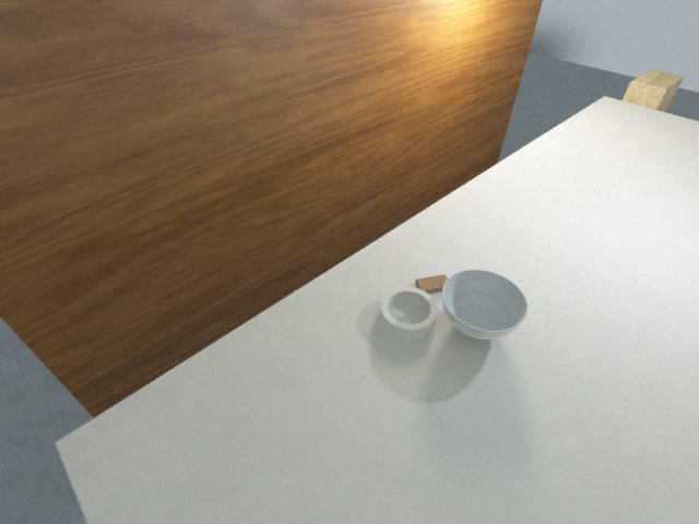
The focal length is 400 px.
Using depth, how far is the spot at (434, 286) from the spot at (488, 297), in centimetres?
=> 9.9
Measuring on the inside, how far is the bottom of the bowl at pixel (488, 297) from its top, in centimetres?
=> 6.5
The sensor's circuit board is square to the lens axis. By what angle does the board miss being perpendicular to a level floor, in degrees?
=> 43
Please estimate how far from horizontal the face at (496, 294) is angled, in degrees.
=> 59
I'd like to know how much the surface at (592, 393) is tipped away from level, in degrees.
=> 0
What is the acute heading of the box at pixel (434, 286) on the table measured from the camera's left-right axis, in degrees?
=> 13
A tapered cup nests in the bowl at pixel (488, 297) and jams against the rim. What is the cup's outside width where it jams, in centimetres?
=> 13.3
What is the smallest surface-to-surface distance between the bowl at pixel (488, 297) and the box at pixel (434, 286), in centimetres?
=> 3.9
